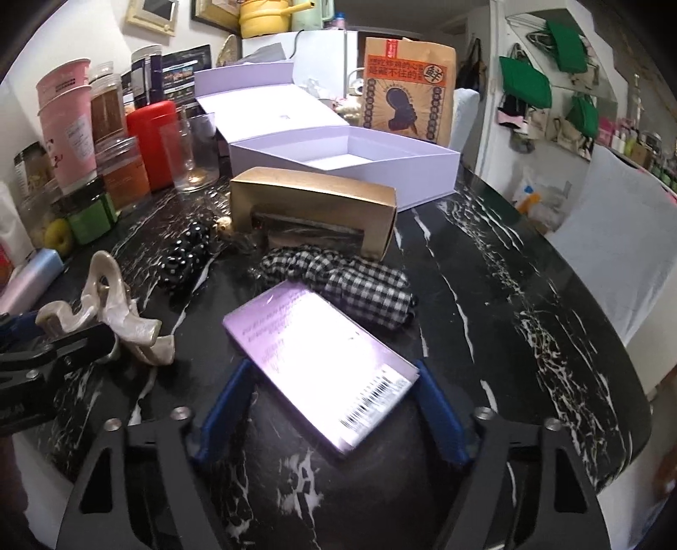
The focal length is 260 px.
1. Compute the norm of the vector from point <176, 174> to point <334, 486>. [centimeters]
about 39.6 cm
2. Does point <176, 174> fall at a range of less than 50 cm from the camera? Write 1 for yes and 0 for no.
1
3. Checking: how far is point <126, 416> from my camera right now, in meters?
about 0.094 m
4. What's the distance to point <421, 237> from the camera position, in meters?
about 0.221 m
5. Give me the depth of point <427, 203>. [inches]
about 11.0 in
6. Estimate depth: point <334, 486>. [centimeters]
about 8.3 cm
